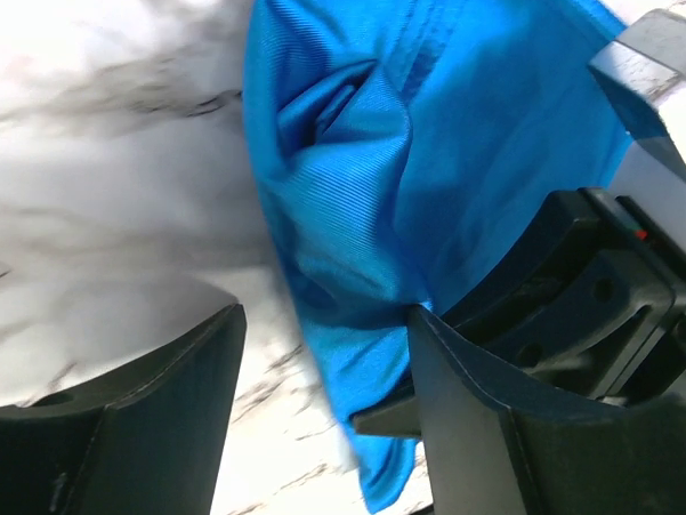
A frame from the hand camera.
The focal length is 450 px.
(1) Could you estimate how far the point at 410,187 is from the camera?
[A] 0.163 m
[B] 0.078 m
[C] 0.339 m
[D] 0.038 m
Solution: A
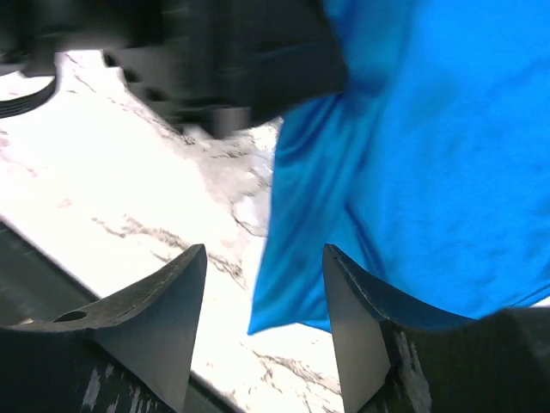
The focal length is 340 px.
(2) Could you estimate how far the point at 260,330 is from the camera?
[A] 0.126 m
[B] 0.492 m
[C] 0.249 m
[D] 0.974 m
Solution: C
